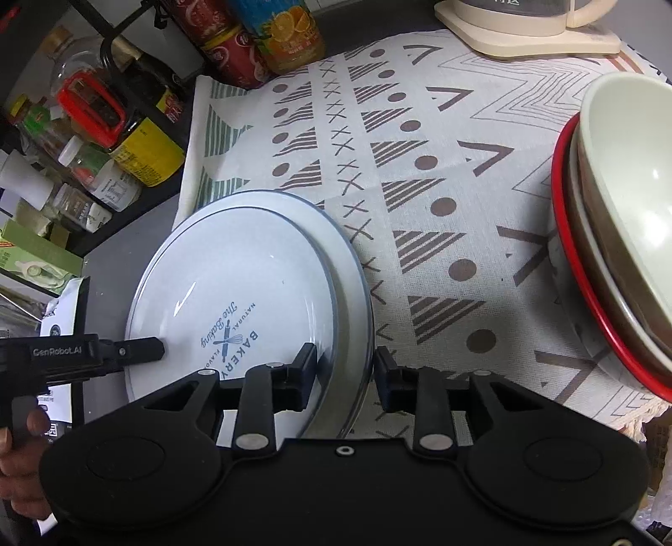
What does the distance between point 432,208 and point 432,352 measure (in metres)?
0.096

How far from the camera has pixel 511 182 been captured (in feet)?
0.631

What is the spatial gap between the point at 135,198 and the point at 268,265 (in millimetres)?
300

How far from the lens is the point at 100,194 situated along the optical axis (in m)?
0.302

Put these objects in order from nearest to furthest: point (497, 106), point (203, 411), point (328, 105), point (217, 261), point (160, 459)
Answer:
point (160, 459), point (203, 411), point (217, 261), point (497, 106), point (328, 105)

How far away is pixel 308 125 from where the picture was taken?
279mm

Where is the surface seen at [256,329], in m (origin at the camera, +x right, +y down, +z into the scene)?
(-0.052, 0.030, 0.177)

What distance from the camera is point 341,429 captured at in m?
0.131

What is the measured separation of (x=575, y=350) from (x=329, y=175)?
0.221m

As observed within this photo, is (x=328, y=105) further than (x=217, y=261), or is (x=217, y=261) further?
(x=328, y=105)

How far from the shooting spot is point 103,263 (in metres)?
0.347

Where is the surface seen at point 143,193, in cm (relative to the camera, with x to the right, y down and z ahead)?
(-25.7, -10.7, 32.8)

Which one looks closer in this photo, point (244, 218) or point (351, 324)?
point (351, 324)

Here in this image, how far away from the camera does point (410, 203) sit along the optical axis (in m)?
0.212

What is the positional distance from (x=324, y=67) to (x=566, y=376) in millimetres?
381

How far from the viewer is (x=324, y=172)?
24.9 cm

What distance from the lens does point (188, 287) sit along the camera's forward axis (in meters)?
0.200

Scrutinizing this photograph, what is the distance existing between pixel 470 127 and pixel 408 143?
0.054 m

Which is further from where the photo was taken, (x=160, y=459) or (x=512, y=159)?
(x=512, y=159)

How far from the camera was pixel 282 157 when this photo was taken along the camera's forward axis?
0.275m

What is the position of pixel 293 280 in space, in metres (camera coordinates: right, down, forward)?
(-0.029, 0.002, 0.172)

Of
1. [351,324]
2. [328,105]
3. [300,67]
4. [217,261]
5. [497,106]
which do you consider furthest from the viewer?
[300,67]

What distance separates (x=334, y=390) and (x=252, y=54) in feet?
1.309
